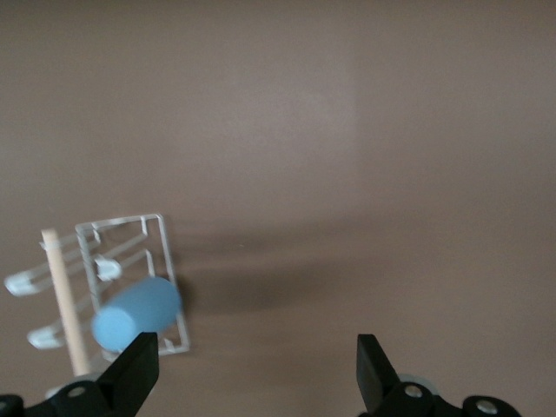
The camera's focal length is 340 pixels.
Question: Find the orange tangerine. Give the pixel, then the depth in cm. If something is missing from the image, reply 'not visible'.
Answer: not visible

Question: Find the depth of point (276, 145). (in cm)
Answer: 52

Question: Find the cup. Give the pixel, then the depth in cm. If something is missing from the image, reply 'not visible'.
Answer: (137, 314), 40 centimetres

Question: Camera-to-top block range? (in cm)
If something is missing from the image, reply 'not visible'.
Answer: not visible

